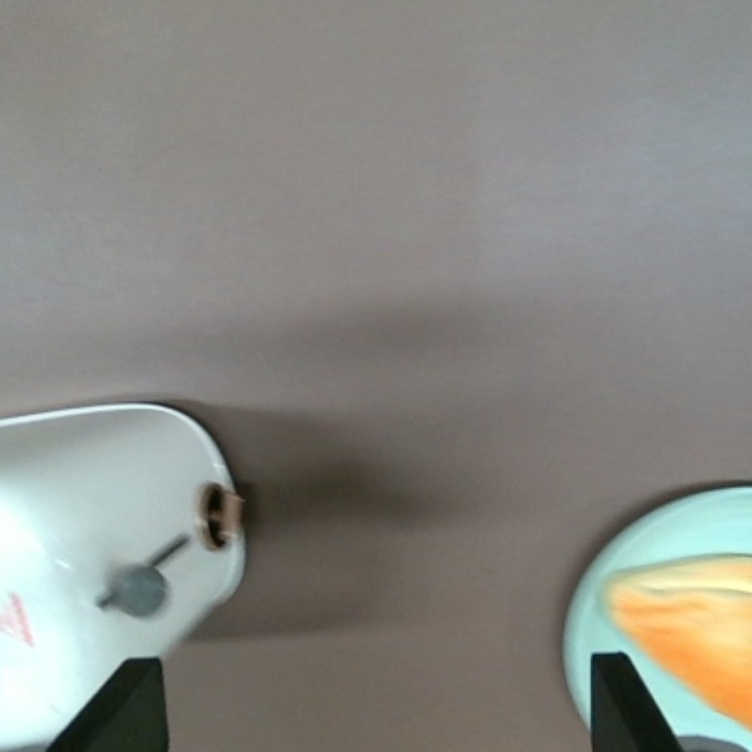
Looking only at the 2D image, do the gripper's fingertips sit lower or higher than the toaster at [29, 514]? lower
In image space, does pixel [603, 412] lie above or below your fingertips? above
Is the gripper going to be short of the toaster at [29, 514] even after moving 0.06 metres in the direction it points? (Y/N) Y
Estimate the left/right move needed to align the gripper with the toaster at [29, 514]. left by 16.0 centimetres
